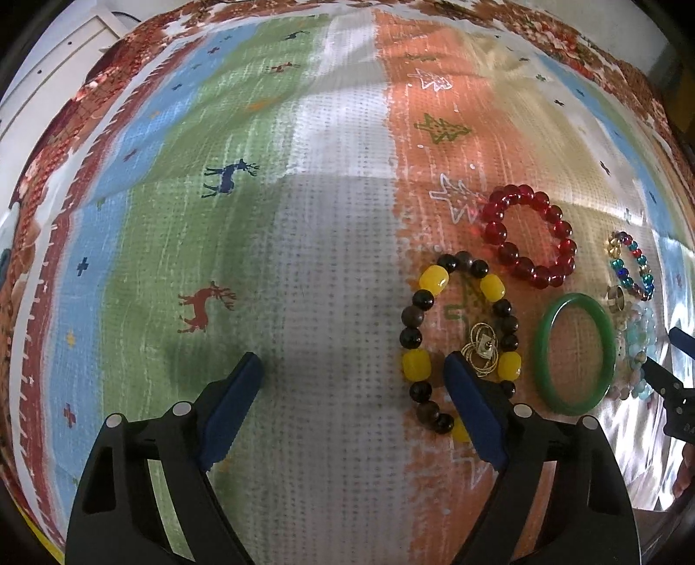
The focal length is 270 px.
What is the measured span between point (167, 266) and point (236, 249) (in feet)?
0.151

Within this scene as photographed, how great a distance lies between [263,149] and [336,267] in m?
0.096

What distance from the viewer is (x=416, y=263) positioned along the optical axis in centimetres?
12.7

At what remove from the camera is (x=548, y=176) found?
15.0 centimetres

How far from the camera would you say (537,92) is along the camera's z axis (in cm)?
19.8

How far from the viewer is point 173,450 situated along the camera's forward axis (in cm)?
4.8

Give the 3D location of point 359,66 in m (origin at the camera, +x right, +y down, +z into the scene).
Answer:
(0.007, -0.208, 0.189)

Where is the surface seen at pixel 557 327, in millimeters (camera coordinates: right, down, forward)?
(117, 23, 118)

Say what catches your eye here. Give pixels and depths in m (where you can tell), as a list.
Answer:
- multicoloured bead bracelet [632, 265]
- patterned cloth [339, 270]: 0.125 m
- green bangle [576, 354]
- small gold earring [481, 351]: 0.113 m
- red bead bracelet [530, 237]

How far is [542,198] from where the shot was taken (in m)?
0.139

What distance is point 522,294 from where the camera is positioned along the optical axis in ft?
0.411

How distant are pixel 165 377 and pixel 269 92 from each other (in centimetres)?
22.3

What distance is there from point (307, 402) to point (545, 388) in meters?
0.121

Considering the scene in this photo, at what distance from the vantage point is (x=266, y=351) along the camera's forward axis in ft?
0.368

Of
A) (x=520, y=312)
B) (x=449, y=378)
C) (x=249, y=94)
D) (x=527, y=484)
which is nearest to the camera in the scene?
(x=527, y=484)

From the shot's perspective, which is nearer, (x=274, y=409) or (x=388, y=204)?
(x=274, y=409)

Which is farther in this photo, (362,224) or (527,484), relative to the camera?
(362,224)

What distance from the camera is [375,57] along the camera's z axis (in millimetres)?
198
